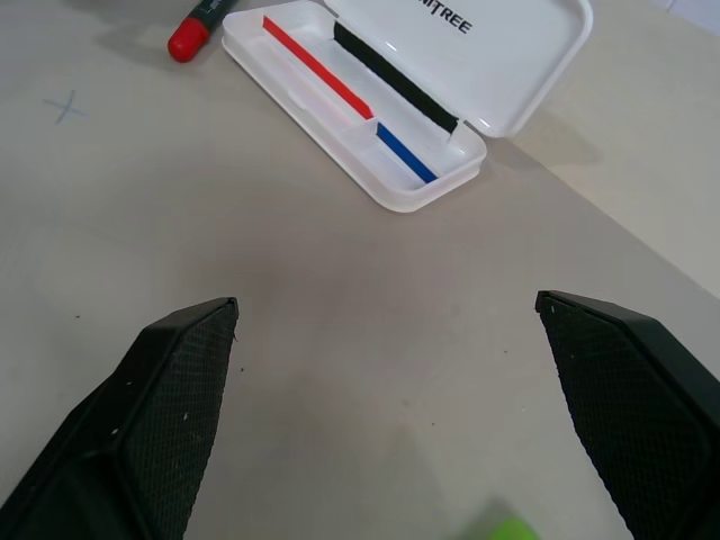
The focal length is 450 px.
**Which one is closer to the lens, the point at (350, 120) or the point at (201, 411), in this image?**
The point at (201, 411)

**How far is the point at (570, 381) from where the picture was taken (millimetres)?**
89 mm

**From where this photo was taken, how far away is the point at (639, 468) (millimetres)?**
67 mm

